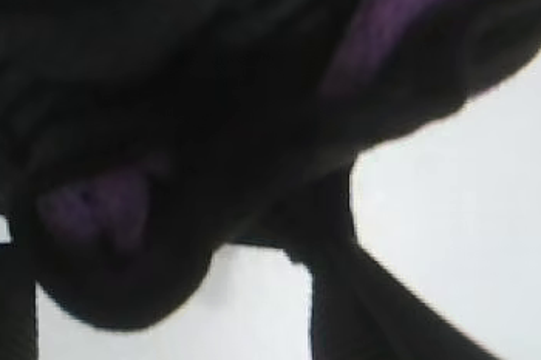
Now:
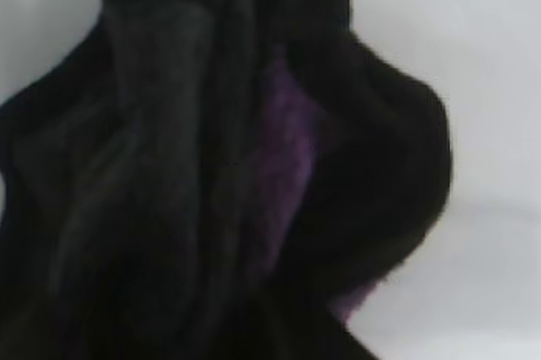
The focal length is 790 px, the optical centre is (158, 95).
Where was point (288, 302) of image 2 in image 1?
on the gripper
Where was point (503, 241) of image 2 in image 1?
out of view
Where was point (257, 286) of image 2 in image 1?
on the gripper
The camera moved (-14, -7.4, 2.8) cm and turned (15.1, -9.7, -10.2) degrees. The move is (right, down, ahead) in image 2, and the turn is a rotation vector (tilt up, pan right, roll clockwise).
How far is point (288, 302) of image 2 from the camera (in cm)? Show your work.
Match in image 1: it moves with the camera, so can't triangulate
Depth ≈ 9.7 cm
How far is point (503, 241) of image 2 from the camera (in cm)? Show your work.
Match in image 1: out of view, so can't triangulate
Depth ≈ 13.4 cm
